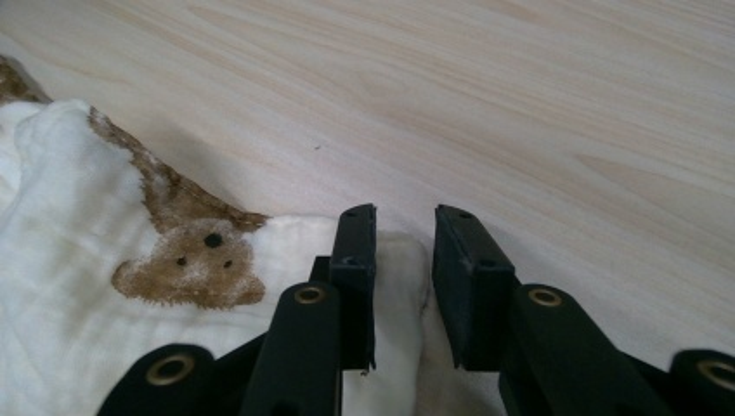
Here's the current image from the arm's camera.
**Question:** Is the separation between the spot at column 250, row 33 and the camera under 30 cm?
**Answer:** yep

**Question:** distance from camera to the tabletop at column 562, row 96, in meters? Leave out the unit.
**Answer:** 0.14

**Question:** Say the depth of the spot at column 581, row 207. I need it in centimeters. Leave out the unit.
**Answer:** 12

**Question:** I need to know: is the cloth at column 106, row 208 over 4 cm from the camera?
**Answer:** yep

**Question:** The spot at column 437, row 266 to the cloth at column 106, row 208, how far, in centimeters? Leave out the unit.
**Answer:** 9

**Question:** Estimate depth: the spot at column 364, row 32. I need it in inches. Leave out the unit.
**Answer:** 6

